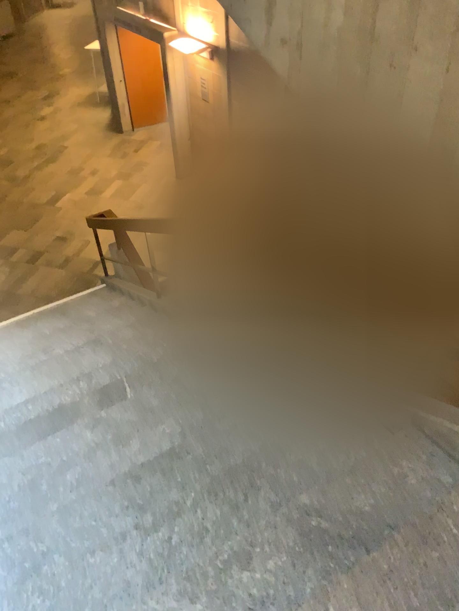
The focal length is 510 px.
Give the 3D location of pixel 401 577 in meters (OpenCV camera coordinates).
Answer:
(0.48, 0.77, 1.41)

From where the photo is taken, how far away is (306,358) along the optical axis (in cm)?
264

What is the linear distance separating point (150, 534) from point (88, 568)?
24 cm

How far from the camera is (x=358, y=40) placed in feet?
5.81

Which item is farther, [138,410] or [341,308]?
[138,410]

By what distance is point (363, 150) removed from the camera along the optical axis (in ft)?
6.40

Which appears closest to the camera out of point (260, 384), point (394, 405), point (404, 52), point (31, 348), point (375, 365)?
point (404, 52)

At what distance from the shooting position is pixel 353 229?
75.2 inches

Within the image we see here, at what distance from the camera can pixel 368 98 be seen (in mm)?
1828

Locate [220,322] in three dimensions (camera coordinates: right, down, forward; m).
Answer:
(-0.06, 0.17, 3.68)

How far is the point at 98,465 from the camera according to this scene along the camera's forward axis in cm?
241

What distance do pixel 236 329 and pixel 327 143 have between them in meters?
1.65

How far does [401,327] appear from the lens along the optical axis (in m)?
1.96

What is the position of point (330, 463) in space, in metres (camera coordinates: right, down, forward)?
(0.40, 0.65, 2.00)

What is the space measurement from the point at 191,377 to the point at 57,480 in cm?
97

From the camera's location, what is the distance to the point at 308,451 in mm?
2104

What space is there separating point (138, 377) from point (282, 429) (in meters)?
1.28

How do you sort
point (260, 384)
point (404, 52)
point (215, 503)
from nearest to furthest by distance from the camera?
point (404, 52)
point (215, 503)
point (260, 384)

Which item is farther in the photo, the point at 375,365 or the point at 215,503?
the point at 375,365

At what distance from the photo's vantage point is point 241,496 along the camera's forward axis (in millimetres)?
1954

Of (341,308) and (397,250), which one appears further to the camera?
(341,308)

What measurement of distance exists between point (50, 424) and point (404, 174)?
2348 mm

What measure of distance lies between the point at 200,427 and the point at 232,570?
3.05 feet
